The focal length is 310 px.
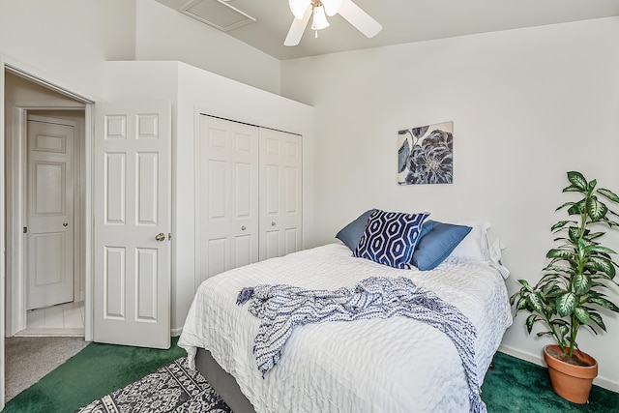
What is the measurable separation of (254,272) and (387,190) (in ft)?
5.84

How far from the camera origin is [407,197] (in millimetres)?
3104

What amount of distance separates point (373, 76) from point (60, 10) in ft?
8.87

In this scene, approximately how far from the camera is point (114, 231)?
266cm

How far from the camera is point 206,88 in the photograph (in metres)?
2.92

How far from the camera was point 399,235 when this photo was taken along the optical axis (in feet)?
7.82

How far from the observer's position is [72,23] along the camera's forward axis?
239cm

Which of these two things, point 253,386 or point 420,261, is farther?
point 420,261

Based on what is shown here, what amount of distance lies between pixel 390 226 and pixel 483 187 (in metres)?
0.91

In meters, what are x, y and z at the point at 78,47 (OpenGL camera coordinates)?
(-1.81, 1.24, -2.46)

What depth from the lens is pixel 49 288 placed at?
355cm

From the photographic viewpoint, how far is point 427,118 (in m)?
2.97

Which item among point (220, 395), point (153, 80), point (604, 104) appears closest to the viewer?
point (220, 395)

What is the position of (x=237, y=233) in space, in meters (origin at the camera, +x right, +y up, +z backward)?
(-0.74, -0.28, -3.24)

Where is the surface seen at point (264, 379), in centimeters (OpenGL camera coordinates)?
(-19, -75, -136)

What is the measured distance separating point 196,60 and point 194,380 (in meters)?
3.05

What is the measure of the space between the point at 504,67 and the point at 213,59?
2881mm

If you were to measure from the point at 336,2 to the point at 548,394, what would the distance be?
9.02ft

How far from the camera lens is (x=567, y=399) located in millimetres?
1989

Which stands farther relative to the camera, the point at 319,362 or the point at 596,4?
the point at 596,4

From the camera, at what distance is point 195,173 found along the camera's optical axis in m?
2.85

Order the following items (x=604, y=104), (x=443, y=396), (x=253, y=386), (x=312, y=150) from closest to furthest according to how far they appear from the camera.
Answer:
(x=443, y=396)
(x=253, y=386)
(x=604, y=104)
(x=312, y=150)

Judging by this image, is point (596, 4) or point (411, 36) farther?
point (411, 36)
